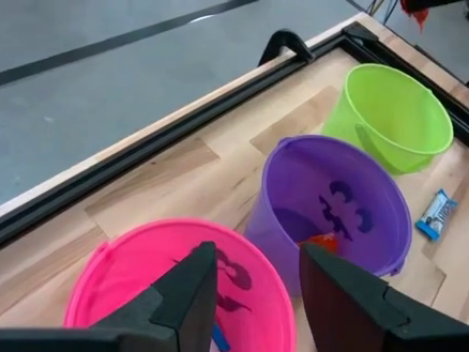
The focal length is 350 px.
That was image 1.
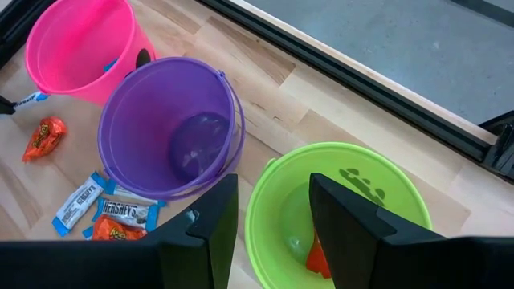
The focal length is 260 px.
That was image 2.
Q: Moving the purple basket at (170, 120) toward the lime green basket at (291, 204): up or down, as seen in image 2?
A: down
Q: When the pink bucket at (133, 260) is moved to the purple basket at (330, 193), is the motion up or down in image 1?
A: up
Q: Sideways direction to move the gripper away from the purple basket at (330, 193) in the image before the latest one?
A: left
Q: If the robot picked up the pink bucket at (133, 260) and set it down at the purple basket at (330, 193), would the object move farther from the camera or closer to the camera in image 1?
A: farther
